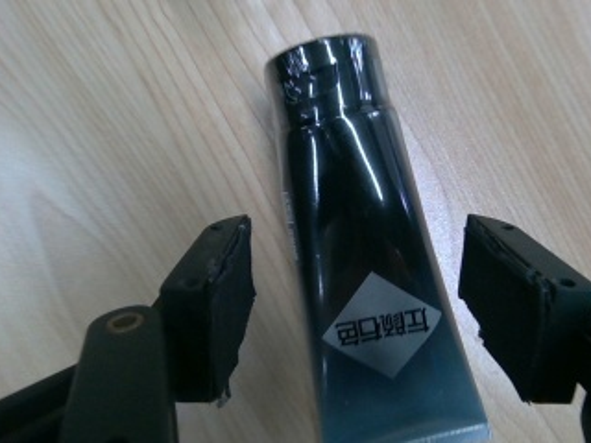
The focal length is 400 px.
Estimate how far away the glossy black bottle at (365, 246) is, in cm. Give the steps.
Physical span ~ 4.1 cm
Endpoints: (297, 264), (425, 232)
Apparent span = sqrt((425 - 297)**2 + (264 - 232)**2) = 132 px
Depth = focal length * physical span / apparent span = 400 * 4.1 / 132 = 12.4 cm
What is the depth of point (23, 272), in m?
0.146
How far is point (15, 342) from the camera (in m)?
0.145
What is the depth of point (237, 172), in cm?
15.0
